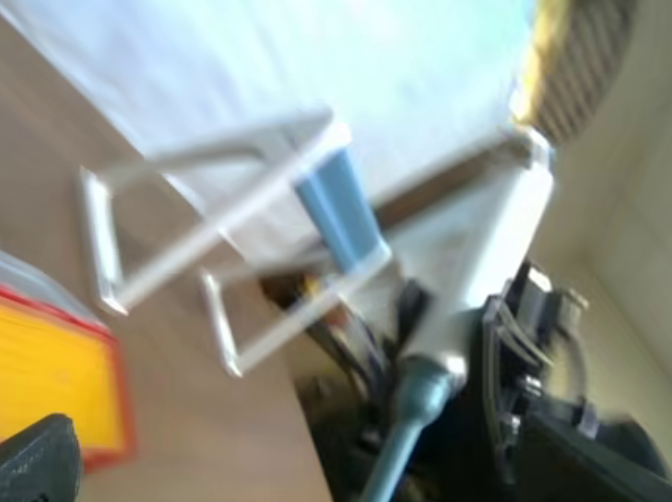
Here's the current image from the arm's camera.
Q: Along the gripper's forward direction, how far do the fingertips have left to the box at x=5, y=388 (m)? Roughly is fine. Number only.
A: 0.11
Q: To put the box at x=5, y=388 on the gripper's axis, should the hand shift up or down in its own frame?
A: down
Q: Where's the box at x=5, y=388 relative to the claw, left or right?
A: left
